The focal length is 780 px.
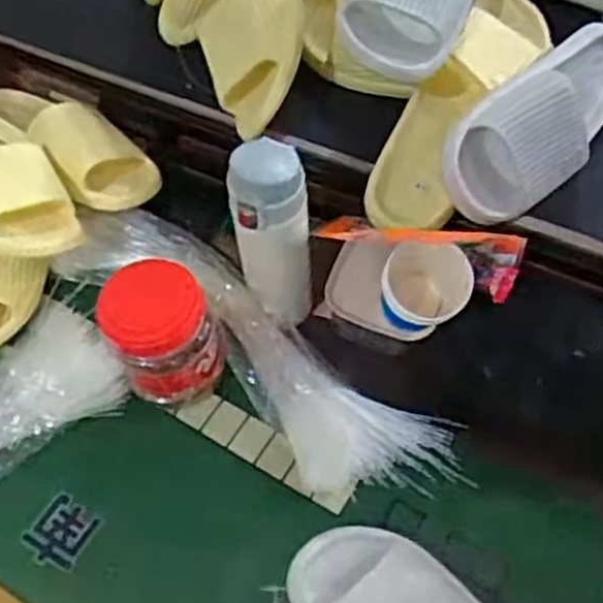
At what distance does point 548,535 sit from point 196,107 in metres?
0.558

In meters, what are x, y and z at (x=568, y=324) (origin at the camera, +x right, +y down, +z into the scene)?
(0.253, 0.022, 0.729)

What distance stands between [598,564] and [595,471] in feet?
0.269

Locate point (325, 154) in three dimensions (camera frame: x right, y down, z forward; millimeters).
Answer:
(25, -148, 797)

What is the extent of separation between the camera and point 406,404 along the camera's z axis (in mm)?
727

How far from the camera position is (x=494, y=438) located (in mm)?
720

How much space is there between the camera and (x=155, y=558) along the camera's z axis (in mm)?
712

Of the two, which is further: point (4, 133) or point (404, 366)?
point (4, 133)

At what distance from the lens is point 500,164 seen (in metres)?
0.688

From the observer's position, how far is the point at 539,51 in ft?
2.421

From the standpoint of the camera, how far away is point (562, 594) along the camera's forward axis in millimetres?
669

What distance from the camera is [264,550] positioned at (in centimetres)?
70.5

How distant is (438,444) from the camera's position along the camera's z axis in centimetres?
72.0

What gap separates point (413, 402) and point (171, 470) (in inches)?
9.28

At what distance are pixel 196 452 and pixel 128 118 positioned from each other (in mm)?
395

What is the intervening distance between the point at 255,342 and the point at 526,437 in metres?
0.269

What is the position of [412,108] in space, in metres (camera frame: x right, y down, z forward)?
(0.107, -0.185, 0.753)

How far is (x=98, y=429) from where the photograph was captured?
75.6 cm

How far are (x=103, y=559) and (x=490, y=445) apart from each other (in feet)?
1.203

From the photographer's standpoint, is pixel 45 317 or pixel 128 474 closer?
pixel 128 474

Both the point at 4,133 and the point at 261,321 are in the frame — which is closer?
the point at 261,321
